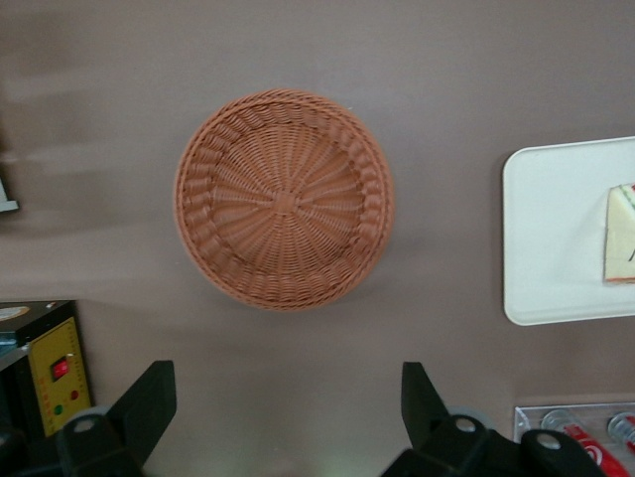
Give the along-axis distance from the fingertip plane to the basket at pixel <227, 160>. Answer in a sentence. To be level with the basket at pixel <227, 160>, the gripper must still advance 399 millimetres.
lateral/vertical alignment correction for the basket at pixel <227, 160>
Answer in a sentence. The alignment correction needed for the basket at pixel <227, 160> in the end effector's frame is 115 millimetres left and 104 millimetres up.
